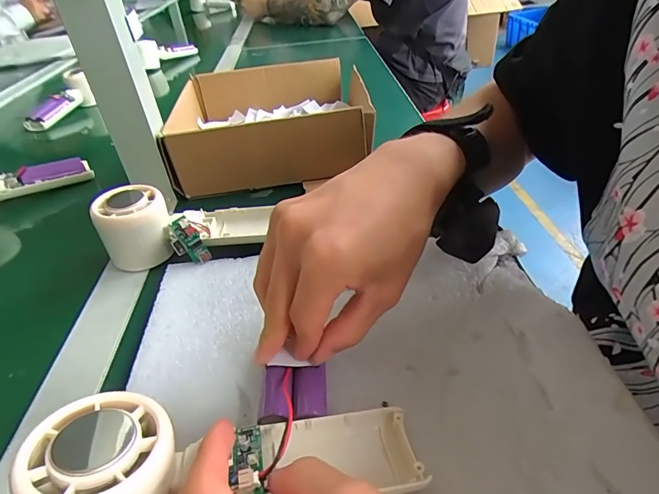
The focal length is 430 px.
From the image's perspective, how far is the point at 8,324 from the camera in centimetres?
66.8

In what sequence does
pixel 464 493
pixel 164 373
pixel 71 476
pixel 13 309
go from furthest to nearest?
pixel 13 309 → pixel 164 373 → pixel 464 493 → pixel 71 476

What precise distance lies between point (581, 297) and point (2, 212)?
601 millimetres

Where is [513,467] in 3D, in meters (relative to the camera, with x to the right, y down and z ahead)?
(0.087, 0.105, 0.204)

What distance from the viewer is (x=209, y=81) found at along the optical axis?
560mm

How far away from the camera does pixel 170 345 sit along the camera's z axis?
28.3cm

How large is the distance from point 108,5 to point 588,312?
1.506 ft

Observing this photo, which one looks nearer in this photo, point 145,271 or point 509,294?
point 509,294

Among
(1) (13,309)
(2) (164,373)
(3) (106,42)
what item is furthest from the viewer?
(1) (13,309)

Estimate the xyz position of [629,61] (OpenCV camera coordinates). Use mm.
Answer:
(153, -95, 219)

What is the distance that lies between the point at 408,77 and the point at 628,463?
4.204 ft

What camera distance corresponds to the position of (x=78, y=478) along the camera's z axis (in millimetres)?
155

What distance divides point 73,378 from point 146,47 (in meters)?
0.848

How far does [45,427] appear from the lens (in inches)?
6.82

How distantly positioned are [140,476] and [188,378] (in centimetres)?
10.3

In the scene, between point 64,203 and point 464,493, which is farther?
point 64,203

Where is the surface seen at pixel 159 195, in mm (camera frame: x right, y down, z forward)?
(-142, -43, 359)

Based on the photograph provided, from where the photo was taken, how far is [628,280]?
231 mm

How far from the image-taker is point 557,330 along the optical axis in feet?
0.866

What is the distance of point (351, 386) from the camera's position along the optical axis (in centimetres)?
25.2

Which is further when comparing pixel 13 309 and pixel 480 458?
pixel 13 309

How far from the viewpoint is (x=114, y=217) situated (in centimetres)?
33.2

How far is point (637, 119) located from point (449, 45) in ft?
3.983
